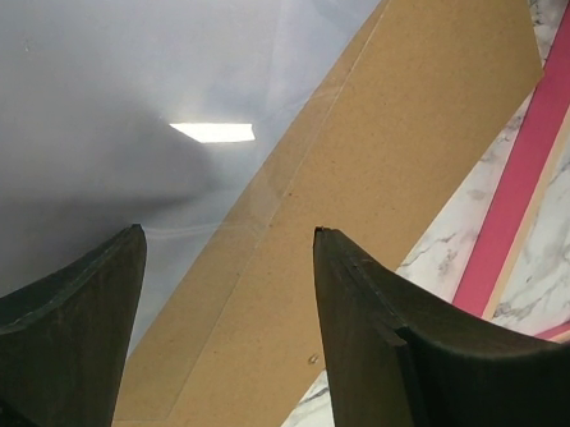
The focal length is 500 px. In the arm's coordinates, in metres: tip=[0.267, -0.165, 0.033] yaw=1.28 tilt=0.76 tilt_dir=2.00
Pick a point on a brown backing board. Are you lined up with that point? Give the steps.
Brown backing board: pixel (371, 160)
Going straight down, the gripper lands at: (196, 216)
Error right in the image ≈ 0.081 m
Error up in the image ≈ 0.001 m
Image right, in the arm's axes = (cos(yaw), sin(yaw)) = (cos(1.28), sin(1.28)) = (0.287, 0.958)
Image up, in the arm's axes = (-sin(yaw), cos(yaw)) = (-0.958, 0.287)
Move = error right × image right + error up × image up = 0.081 × (0.287, 0.958) + 0.001 × (-0.958, 0.287) = (0.022, 0.078) m
Target = tip + move = (0.267, -0.165) + (0.022, 0.078) = (0.289, -0.087) m
Length of the move = √(0.022² + 0.078²) = 0.081 m
Lined up (within 0.02 m)? 0.081 ≥ 0.02, so no
